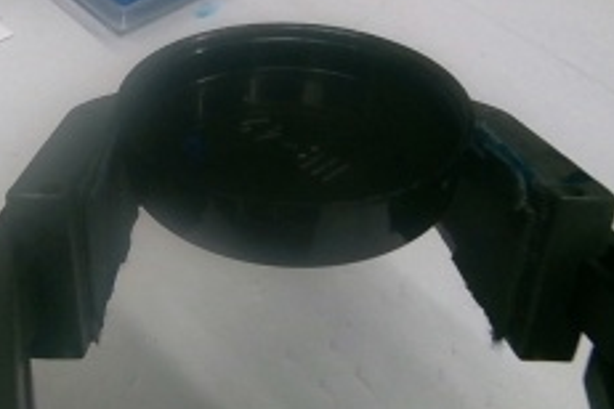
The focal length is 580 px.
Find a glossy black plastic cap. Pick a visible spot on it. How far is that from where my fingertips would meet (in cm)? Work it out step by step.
Where the fingertips would meet: at (281, 155), depth: about 11.2 cm
Glossy black plastic cap: at (296, 123), depth: about 9.2 cm
Ahead = object depth - fingertip depth = 9.2 - 11.2 = -2.0 cm
Right of the fingertips: about 0.1 cm
Down from the fingertips: about -0.6 cm
Straight-line distance = sqrt(ahead^2 + right^2 + down^2) = sqrt((-2.0)^2 + 0.1^2 + (-0.6)^2) = 2.1 cm
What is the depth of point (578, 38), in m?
0.29
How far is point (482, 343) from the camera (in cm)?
16.3
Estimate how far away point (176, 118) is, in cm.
9.1
